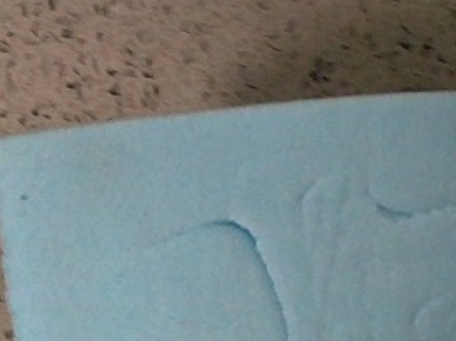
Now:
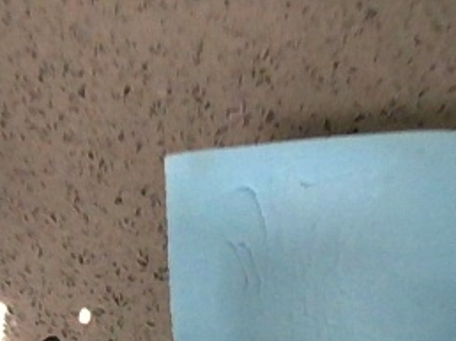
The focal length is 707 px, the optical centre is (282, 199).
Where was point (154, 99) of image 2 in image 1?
out of view
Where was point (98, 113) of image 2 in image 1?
out of view
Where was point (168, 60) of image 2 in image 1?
out of view
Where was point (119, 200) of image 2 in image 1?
out of view
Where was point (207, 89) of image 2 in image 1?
out of view
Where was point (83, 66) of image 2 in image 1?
out of view
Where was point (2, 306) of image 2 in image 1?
out of view
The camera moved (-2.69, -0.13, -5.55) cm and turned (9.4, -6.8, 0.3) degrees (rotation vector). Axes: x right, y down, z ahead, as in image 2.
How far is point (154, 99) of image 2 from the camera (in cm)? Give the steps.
In image 1: out of view, so can't triangulate
Estimated depth ≈ 21.2 cm
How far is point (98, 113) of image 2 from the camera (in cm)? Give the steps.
In image 1: out of view, so can't triangulate
Estimated depth ≈ 21.8 cm
